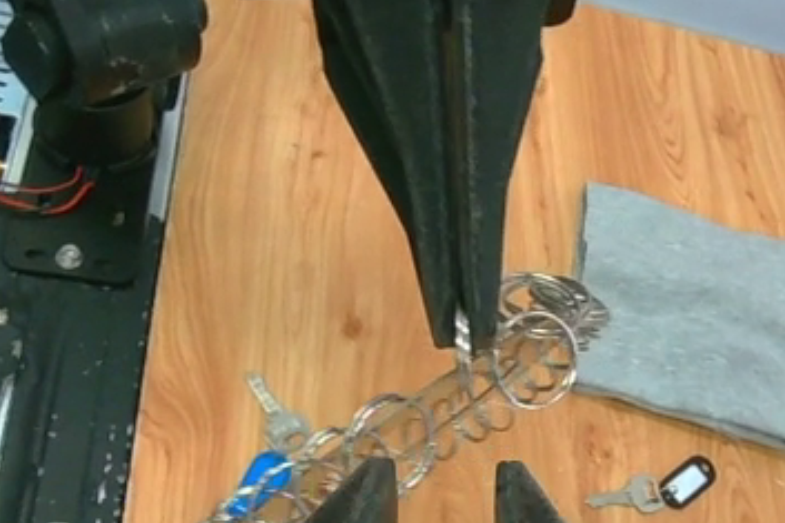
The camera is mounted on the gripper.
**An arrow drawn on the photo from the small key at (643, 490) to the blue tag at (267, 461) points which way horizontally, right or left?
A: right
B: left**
B

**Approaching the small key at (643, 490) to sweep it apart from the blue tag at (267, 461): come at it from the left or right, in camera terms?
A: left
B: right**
A

